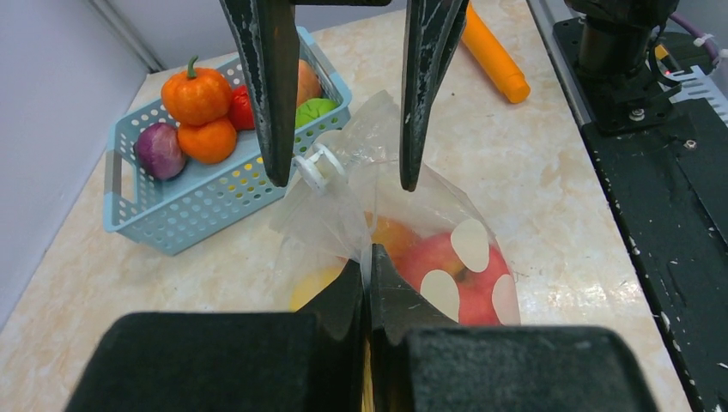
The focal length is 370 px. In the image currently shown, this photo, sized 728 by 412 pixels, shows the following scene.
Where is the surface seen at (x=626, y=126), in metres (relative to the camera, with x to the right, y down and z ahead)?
(0.256, -0.080, 0.367)

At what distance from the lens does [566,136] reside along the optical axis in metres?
0.393

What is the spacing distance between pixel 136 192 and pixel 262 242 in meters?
0.179

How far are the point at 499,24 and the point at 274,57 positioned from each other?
51.9 cm

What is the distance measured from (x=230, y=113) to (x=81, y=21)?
40.3 centimetres

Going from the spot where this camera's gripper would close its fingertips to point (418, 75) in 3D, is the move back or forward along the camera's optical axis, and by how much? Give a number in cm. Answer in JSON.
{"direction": "back", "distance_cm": 4.7}

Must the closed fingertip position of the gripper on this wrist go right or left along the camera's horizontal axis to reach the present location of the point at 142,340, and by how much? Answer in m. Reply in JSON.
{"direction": "left", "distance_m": 0.020}

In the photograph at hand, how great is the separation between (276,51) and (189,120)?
410 millimetres

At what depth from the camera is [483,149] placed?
1.353ft

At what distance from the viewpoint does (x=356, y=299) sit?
0.299ft

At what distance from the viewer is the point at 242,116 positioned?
0.505 meters

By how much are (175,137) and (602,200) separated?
1.649ft

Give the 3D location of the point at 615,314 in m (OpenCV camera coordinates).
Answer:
(0.193, 0.085, 0.289)

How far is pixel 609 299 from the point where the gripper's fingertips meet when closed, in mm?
249

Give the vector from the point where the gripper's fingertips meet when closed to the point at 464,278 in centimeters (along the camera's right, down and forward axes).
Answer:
(4.8, 1.7, 3.9)

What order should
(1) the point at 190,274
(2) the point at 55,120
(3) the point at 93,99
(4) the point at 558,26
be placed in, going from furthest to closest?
(3) the point at 93,99, (2) the point at 55,120, (4) the point at 558,26, (1) the point at 190,274

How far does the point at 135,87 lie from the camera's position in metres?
0.744

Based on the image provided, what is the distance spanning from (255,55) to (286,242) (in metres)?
0.317

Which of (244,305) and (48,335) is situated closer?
(244,305)

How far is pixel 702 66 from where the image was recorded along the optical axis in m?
0.392

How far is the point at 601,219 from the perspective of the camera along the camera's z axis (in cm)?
33.4

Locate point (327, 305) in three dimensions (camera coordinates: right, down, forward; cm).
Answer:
(-1.0, 2.3, 8.7)

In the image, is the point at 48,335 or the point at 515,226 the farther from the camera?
the point at 48,335

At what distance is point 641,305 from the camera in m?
0.287

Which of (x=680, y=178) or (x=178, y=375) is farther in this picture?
(x=680, y=178)

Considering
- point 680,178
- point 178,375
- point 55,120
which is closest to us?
point 178,375

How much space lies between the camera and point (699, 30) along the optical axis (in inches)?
16.17
